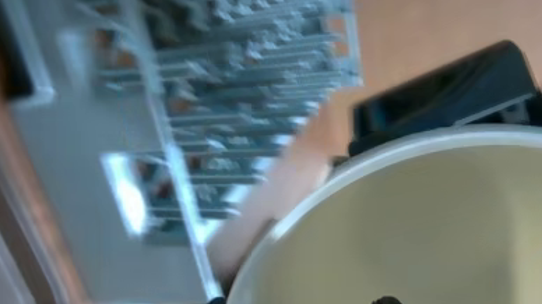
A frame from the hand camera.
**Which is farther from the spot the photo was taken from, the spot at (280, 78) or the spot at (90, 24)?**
The spot at (280, 78).

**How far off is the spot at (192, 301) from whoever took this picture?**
293 mm.

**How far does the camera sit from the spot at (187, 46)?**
426 mm.

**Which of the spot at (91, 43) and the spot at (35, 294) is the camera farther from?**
The spot at (35, 294).

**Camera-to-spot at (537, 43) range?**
734 mm.

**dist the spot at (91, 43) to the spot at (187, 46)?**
189 mm.

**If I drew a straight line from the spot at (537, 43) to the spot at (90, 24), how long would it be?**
743 mm.

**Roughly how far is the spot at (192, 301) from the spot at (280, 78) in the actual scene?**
326 mm.

